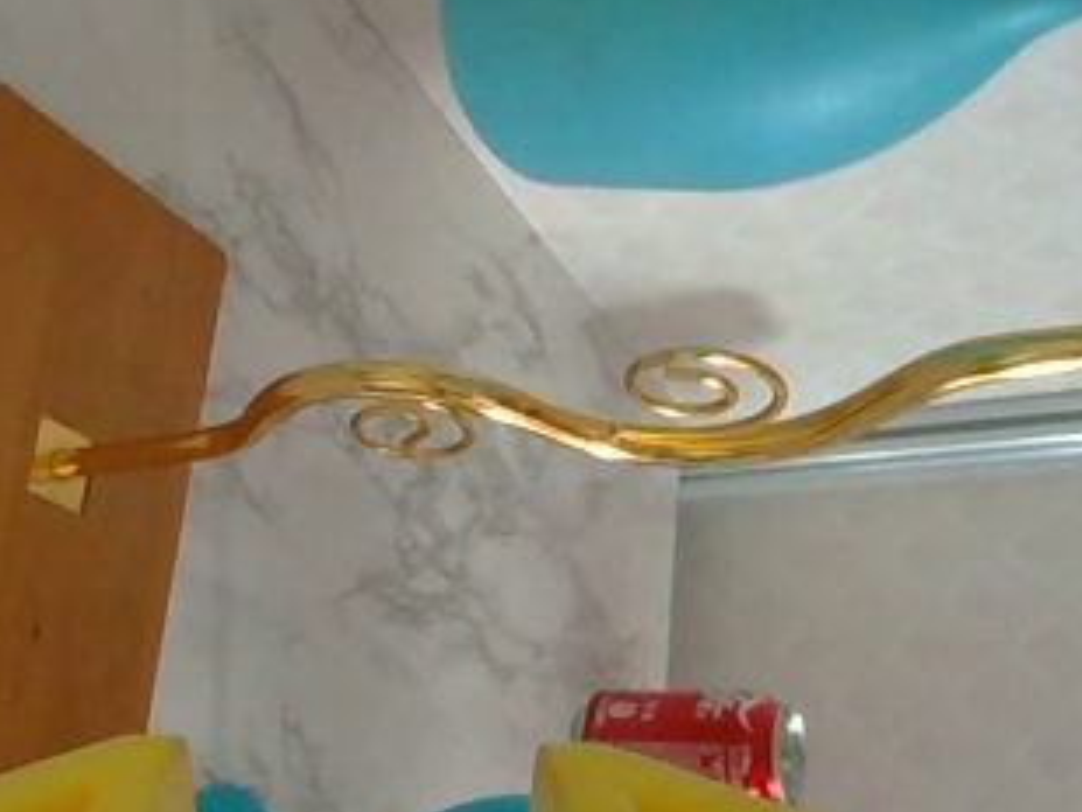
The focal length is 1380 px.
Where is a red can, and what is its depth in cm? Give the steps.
Position in the image: (737, 740)
Opposite edges: (595, 694), (802, 759)
Size in pixels = √((802 - 595)² + (759 - 694)²) = 217 px
Physical size ≈ 11.5 cm
Depth = focal length · physical size / size in pixels = 1380 · 11.5 / 217 = 73.1 cm
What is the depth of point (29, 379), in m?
0.423
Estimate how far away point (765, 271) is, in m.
0.809
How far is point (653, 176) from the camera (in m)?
0.278
